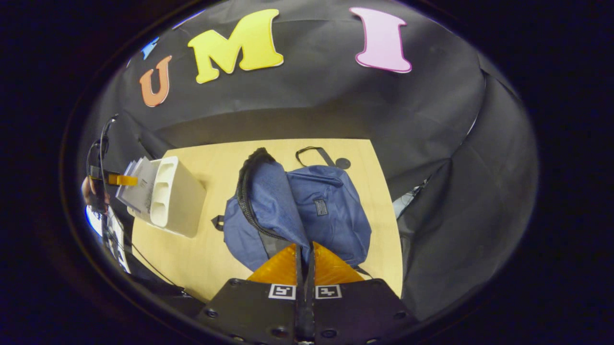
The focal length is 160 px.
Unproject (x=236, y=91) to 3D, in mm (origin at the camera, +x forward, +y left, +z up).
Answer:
(438, 246, 396)

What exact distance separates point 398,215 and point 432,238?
0.512 m

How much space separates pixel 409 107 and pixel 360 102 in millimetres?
198

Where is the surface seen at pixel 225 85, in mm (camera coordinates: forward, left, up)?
(413, 293, 429)

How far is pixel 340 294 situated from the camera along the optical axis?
0.063 metres

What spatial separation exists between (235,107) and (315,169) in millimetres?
414

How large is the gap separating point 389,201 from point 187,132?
95.5cm

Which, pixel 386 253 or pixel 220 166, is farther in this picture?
pixel 220 166

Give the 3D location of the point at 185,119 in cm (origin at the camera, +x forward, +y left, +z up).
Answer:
(52.5, 56.6, 36.5)

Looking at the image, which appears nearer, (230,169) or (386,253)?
(386,253)

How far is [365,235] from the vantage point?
35.0cm

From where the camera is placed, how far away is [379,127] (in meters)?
0.543

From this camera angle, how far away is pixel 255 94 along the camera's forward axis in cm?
45.1

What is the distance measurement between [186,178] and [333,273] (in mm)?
524

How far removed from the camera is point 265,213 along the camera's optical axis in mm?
149

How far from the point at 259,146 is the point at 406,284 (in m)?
1.309

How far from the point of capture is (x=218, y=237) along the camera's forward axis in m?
0.421

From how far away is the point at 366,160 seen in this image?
1.846ft

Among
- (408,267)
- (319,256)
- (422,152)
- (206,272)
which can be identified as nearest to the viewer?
(319,256)

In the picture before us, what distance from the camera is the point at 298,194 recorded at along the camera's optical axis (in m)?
0.425

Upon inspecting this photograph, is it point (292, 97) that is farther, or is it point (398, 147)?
point (398, 147)

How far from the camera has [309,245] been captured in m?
0.137

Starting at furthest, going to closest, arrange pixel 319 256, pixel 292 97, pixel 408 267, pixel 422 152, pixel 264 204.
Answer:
pixel 408 267 → pixel 422 152 → pixel 292 97 → pixel 264 204 → pixel 319 256
